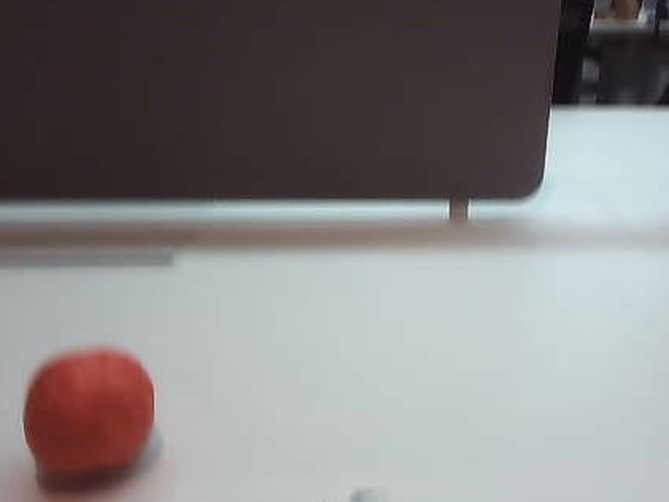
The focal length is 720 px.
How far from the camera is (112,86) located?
0.811 metres

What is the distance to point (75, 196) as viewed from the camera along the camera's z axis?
87.4 cm

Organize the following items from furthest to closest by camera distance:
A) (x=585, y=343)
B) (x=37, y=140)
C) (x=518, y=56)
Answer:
(x=37, y=140)
(x=518, y=56)
(x=585, y=343)

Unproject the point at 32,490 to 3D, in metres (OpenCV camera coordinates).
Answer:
(-0.178, 0.142, 0.455)

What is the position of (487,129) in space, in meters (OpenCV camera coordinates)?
(0.175, -0.140, 0.816)

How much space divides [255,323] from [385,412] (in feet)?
0.582

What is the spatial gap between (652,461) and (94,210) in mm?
734

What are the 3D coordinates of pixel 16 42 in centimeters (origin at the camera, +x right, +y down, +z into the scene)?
(-32.8, -21.8, 79.3)

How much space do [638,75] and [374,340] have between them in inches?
136.47

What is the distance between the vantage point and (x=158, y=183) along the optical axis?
86.4 cm

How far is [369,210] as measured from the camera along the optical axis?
0.936 metres

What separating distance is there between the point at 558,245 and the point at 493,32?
249 mm

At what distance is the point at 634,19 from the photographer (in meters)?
3.863

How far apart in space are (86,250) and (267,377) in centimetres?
35.0

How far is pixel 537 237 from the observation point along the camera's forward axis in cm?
83.2

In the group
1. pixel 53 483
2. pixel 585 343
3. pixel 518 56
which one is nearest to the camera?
pixel 53 483

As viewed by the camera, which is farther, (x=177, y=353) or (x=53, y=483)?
(x=177, y=353)

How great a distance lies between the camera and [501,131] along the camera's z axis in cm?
81.6

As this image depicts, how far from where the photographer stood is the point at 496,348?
23.33 inches

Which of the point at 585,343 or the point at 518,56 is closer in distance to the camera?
the point at 585,343

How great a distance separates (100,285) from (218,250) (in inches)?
5.18

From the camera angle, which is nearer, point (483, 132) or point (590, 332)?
point (590, 332)

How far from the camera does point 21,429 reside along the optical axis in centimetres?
51.3
